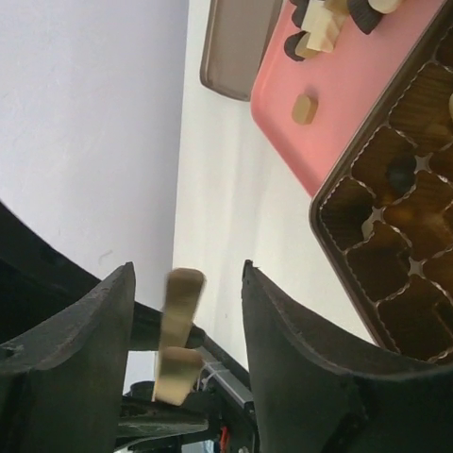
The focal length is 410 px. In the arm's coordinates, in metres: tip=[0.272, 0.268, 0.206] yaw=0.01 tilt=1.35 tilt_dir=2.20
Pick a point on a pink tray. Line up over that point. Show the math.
Pink tray: pixel (345, 75)
Going straight down, the gripper lands at: (187, 272)
Error right in the image ≈ -0.138 m (measured in the arm's xy plane; from this camera angle, the point appears right of the landing spot)
Error up in the image ≈ 0.154 m
Image right, in the arm's axes = (cos(yaw), sin(yaw)) = (cos(0.01), sin(0.01)) = (1.000, 0.010)
Image up, in the arm's axes = (-sin(yaw), cos(yaw)) = (-0.010, 1.000)
Move = error right × image right + error up × image up = -0.138 × (1.000, 0.010) + 0.154 × (-0.010, 1.000) = (-0.140, 0.153) m
Target = tip + move = (0.272, 0.268) + (-0.140, 0.153) = (0.132, 0.421) m
Length of the move = √((-0.140)² + 0.153²) = 0.207 m
Lined up before moving (within 0.02 m)? 0.207 ≥ 0.02, so no
